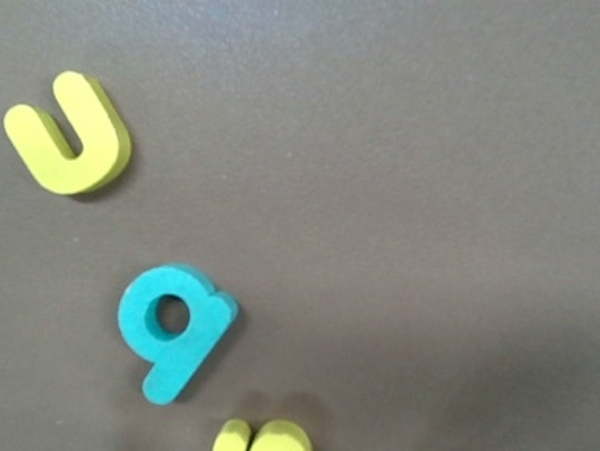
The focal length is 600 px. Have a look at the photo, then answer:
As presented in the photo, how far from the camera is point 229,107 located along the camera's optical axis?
14.2cm

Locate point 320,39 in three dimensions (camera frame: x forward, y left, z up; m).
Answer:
(0.139, -0.004, 0.042)

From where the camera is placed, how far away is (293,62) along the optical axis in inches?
5.52

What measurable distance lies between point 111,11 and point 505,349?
0.122 m

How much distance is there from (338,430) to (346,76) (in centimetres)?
8.6

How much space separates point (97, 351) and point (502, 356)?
0.101m

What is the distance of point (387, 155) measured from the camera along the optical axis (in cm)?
14.0

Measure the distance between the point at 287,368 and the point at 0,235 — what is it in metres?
0.080

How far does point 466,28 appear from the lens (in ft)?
0.448

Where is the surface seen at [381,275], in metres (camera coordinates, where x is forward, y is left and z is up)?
(0.143, -0.020, -0.012)

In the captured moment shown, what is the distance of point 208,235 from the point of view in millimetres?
146

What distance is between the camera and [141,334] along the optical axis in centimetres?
14.1

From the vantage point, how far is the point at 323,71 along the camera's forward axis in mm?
140

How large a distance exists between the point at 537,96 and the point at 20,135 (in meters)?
0.118

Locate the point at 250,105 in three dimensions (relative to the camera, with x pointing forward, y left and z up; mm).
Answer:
(142, 12, 28)

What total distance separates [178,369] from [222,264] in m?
0.028

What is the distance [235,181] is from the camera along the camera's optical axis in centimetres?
14.4

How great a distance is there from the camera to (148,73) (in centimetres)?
14.3
